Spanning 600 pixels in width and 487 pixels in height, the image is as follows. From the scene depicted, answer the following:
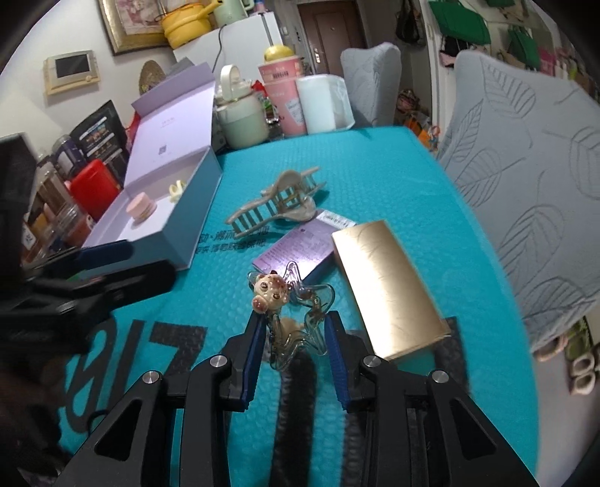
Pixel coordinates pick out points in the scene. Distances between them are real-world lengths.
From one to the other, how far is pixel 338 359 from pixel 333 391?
0.070 m

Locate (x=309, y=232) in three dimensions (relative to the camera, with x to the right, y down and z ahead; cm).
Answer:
(1.3, -2.1, 20.7)

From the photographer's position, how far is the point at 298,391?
0.134 meters

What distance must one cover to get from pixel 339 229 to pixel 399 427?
6.73 inches

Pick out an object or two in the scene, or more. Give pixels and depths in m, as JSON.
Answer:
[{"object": "shiny gold rectangular box", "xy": [386, 288], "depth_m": 0.130}, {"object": "cream bear charm", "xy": [271, 292], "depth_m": 0.110}]

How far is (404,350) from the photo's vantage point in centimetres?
10.3

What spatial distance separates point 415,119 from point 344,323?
6.912 feet

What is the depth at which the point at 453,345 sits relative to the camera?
0.122 m

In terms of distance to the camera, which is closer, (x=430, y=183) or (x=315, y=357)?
(x=315, y=357)

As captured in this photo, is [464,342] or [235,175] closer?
[464,342]

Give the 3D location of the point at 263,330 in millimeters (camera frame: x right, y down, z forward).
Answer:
(-15, 34, 101)

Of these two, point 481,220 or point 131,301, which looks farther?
point 481,220

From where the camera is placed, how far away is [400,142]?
30.9cm

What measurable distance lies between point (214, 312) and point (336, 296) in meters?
0.107

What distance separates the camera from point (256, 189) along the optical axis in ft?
1.035

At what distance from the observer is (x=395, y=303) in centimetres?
12.2

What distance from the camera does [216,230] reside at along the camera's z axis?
0.898ft

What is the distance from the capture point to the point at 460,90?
0.827ft
